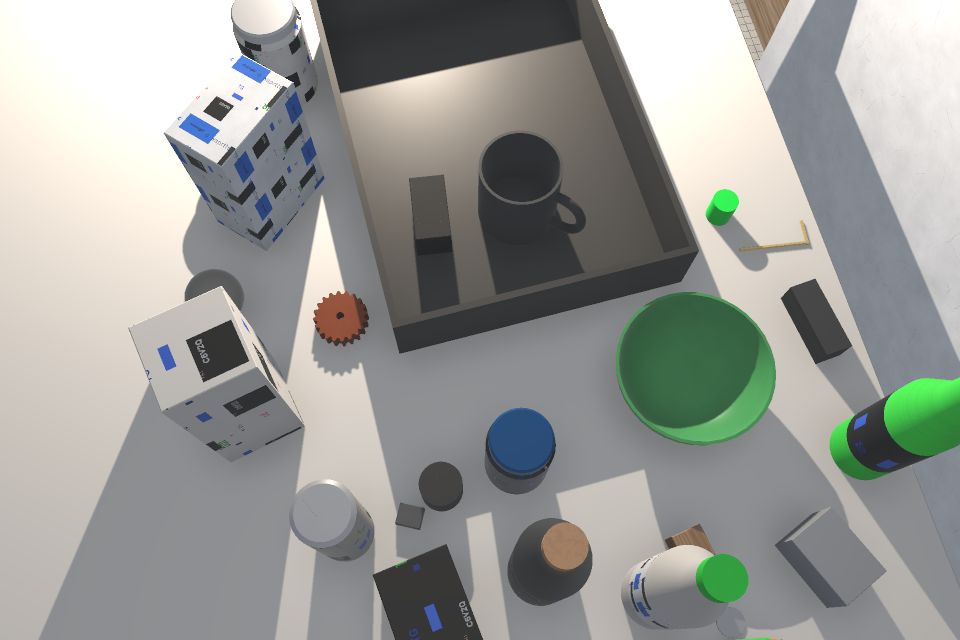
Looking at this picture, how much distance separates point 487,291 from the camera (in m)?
0.862

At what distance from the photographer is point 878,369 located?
145.1 cm

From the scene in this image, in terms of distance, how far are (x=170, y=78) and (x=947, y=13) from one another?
3.266ft

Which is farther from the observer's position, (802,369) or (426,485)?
(802,369)

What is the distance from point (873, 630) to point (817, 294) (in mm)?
315

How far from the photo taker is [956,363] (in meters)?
1.236

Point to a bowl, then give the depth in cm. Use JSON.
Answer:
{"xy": [695, 368], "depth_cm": 83.3}

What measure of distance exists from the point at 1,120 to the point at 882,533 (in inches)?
39.86

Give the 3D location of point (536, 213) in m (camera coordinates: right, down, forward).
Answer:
(0.055, -0.104, 0.821)

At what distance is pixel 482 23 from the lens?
3.221ft

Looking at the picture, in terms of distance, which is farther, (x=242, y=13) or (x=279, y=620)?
(x=242, y=13)

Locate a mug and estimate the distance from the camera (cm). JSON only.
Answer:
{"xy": [523, 179], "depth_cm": 90.4}

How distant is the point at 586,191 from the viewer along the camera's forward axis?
0.904 m

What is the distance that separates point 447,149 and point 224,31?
0.308m

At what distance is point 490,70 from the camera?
958mm

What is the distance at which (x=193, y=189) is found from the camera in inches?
35.62

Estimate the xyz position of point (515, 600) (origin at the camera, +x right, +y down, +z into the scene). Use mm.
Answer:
(32, 254, 758)

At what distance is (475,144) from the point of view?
92.3 centimetres

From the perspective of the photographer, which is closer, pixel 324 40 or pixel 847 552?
pixel 847 552
